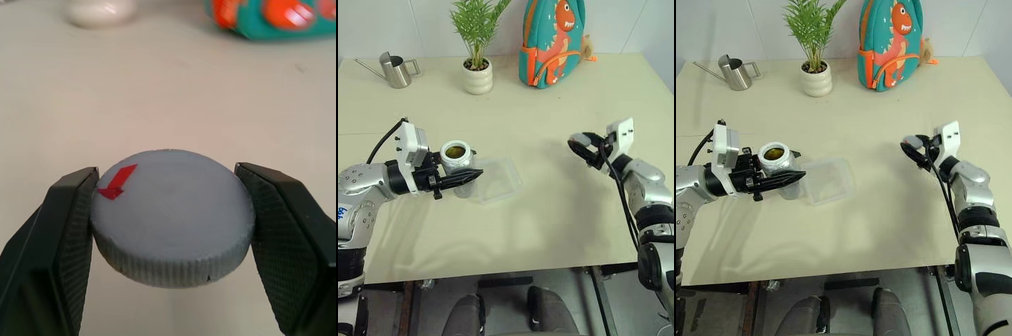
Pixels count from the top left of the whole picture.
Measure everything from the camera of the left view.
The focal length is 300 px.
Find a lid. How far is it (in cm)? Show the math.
Pixel: (172, 215)
Opposite edges: (90, 218), (254, 218)
Span in the image = 254 - 90 = 164 px
True span: about 4.3 cm
Depth = focal length * true span / span in the image = 300 * 4.3 / 164 = 7.9 cm
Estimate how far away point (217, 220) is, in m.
0.08
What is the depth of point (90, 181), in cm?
8.6
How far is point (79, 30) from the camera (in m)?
0.38
